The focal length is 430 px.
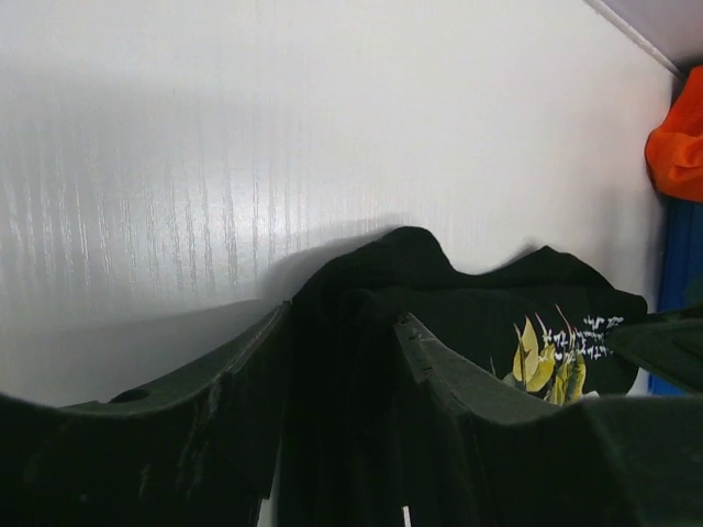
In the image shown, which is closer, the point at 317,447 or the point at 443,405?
the point at 443,405

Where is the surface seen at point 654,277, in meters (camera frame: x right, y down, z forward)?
(0.313, 0.009, 0.444)

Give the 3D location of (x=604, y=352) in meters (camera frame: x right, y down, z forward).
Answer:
(0.156, 0.052, 0.265)

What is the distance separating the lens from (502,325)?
0.649 feet

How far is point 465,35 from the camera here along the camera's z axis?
206 mm

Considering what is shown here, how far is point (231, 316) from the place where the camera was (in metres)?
0.141

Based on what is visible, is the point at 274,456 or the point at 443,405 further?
the point at 274,456

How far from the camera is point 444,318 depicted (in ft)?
0.578

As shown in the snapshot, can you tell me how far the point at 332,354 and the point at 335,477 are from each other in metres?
0.042

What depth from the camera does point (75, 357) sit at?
0.370 ft

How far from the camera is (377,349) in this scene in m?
0.145

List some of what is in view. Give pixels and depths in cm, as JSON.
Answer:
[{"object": "black t-shirt", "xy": [439, 286], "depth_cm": 19.5}, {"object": "blue bin", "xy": [681, 286], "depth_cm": 44.0}]

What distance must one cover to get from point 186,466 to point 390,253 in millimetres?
123

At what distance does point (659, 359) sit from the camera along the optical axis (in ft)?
0.856

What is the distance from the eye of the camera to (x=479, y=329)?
187mm

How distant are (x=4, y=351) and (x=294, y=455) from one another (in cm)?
9.2

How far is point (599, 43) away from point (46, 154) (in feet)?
1.141

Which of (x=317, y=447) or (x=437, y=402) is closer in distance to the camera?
(x=437, y=402)
